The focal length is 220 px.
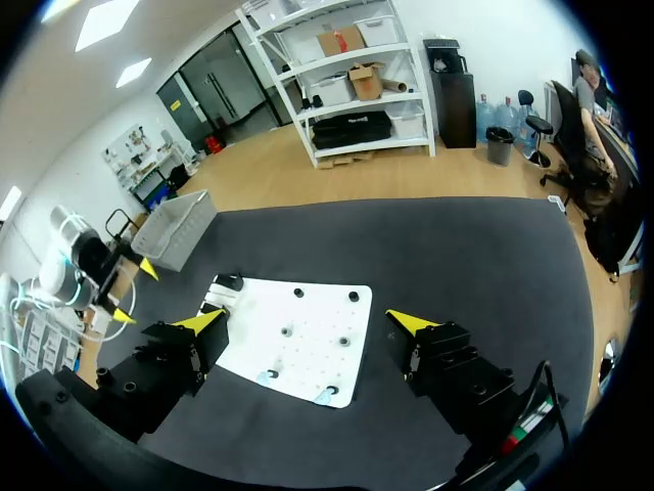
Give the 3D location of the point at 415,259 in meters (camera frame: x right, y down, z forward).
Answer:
(0.143, 0.028, 0.279)

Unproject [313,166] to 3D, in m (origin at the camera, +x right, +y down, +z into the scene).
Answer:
(0.000, -0.746, 2.136)

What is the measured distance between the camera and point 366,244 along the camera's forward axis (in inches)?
12.93

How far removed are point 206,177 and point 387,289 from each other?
3.786 m

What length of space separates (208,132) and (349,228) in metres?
4.934

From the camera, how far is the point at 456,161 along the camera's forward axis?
143.3 centimetres

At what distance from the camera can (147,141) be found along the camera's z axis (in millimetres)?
3257

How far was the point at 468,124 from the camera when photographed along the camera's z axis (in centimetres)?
131.1

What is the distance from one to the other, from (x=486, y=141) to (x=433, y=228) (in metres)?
2.061

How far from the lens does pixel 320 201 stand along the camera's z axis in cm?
171.3

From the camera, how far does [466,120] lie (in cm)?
129.5

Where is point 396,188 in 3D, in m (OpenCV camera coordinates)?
(0.619, -0.372, 1.489)

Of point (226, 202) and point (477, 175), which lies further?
point (226, 202)

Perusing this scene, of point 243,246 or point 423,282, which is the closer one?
point 423,282

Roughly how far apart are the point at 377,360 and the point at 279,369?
4.88 inches

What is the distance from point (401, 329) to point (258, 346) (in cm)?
24.9

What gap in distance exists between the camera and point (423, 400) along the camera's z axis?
161 millimetres

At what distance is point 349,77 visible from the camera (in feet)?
4.261

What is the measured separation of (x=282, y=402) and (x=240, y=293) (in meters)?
0.197

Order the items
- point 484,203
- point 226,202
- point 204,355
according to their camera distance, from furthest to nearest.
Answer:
point 226,202 → point 484,203 → point 204,355

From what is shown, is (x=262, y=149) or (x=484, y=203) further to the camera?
(x=262, y=149)

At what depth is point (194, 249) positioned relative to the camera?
0.514m

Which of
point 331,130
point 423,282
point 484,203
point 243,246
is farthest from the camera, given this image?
point 331,130
